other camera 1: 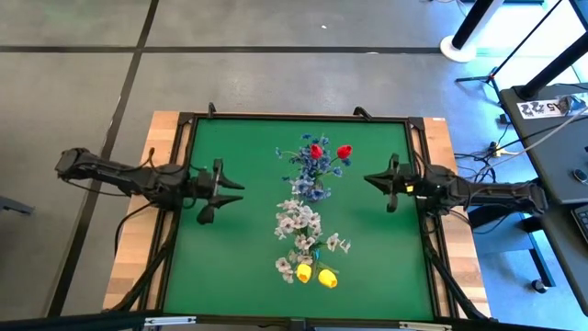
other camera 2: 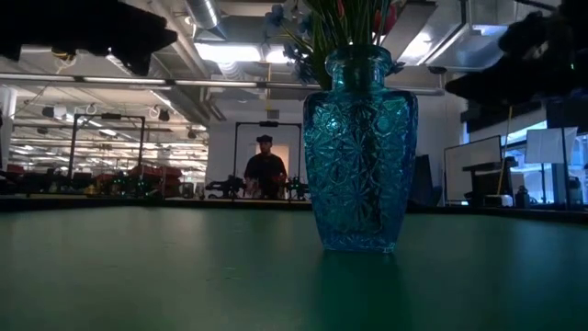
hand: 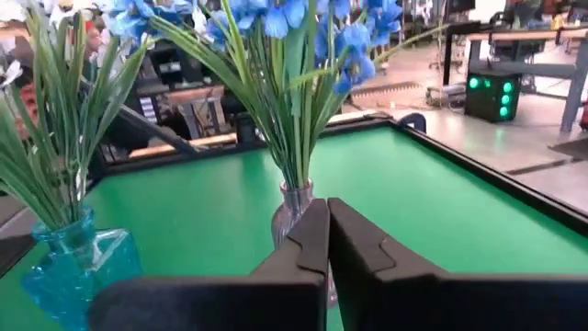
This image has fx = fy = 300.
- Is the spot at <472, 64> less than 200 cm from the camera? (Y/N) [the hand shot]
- N
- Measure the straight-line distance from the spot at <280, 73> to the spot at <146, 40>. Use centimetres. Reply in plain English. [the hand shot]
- approx 11.0 cm
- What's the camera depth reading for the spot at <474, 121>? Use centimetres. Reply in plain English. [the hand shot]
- I'd estimate 314.5 cm.
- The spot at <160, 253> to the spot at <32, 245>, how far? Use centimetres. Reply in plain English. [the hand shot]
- That's roughly 23.8 cm.
